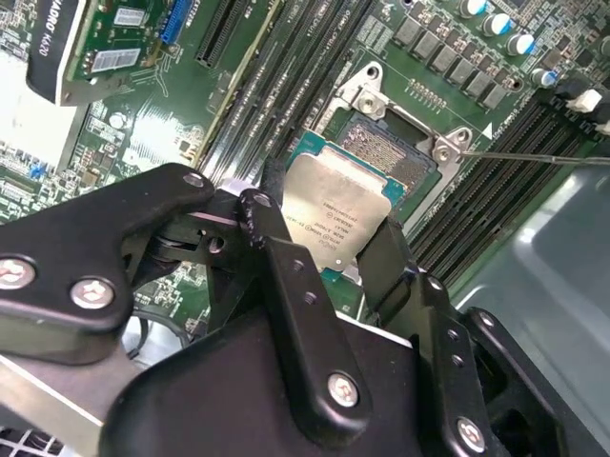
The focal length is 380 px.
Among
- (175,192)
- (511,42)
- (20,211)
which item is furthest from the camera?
(20,211)

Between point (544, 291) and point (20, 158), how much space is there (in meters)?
0.273

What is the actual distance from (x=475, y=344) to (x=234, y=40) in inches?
6.14

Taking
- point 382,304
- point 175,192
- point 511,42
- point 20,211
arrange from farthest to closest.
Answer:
point 20,211, point 511,42, point 382,304, point 175,192

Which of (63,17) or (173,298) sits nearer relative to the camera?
(63,17)

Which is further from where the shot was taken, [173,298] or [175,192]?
[173,298]

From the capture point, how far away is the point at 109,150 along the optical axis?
192mm

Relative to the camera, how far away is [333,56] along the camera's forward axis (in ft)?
0.565

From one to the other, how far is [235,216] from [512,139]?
0.153 m

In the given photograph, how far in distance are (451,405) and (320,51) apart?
153 mm

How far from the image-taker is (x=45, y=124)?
0.580 feet

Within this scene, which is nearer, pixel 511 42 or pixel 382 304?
pixel 382 304

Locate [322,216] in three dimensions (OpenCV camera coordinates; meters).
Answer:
(0.007, -0.004, 0.145)

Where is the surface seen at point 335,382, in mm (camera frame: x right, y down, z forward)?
(5, 26, 62)

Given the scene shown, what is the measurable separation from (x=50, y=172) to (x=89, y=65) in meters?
0.108

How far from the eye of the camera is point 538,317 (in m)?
0.179

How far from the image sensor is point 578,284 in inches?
6.75

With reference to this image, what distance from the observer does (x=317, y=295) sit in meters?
0.080

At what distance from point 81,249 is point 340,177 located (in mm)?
93

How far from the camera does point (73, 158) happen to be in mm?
193

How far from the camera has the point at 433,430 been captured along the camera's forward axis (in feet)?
0.218

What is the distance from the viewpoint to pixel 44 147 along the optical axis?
0.598ft

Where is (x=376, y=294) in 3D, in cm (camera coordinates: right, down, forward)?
(2.6, 2.4, 13.3)
